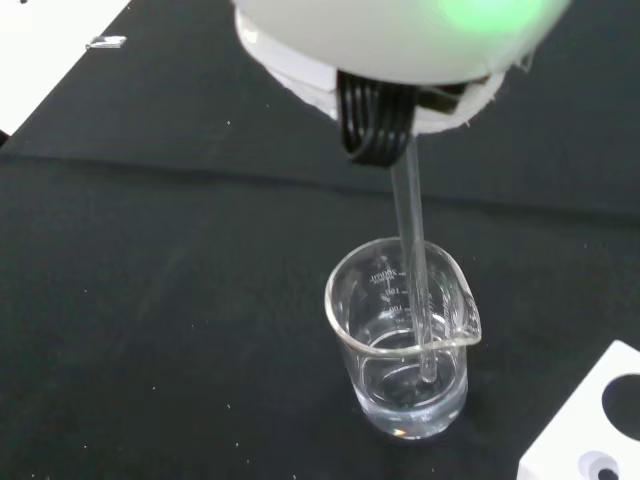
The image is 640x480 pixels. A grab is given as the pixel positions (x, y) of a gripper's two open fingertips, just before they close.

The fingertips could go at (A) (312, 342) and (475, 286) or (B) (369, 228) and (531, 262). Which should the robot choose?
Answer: A

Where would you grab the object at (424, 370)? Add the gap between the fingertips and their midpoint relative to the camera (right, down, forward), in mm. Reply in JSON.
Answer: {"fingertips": [[313, 335], [493, 312]], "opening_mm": 90, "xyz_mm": [40, 42, 306]}

